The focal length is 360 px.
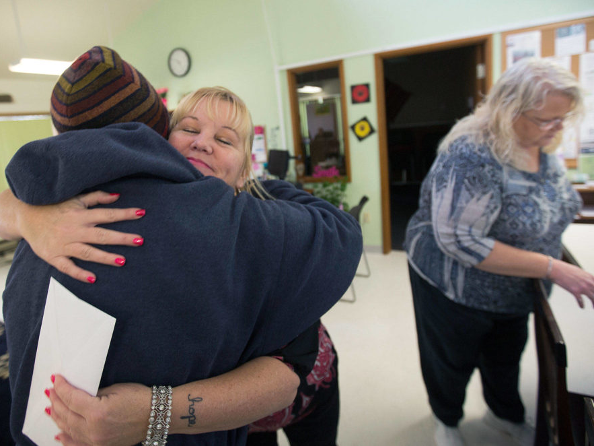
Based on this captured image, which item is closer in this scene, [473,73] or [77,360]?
[77,360]

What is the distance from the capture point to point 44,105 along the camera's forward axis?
20.1 feet

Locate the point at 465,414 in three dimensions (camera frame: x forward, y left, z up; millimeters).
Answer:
(1938, -880, -1000)

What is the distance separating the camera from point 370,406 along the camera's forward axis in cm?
205

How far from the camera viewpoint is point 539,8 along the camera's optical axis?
345cm

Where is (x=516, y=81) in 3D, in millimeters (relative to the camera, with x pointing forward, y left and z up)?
(1302, -766, 495)

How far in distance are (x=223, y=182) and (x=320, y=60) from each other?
164 inches

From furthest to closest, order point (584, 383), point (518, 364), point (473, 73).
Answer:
point (473, 73), point (518, 364), point (584, 383)

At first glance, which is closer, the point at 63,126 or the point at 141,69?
the point at 63,126

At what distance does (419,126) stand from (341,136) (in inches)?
136

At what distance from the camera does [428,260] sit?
4.99ft

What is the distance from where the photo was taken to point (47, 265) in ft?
1.96

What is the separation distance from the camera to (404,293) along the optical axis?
3.40 m

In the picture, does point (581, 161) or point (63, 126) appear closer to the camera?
point (63, 126)

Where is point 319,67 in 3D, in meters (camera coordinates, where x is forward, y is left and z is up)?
(4.41, -0.26, 1.88)

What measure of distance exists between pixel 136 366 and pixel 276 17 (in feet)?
15.6

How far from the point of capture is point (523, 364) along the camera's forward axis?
232 cm

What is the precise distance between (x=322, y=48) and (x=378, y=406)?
3.83 m

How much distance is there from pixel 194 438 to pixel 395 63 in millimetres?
8711

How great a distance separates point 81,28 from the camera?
4909 mm

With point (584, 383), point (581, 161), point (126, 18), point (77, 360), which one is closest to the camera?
point (77, 360)

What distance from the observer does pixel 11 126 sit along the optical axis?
18.8 feet

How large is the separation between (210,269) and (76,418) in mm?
295
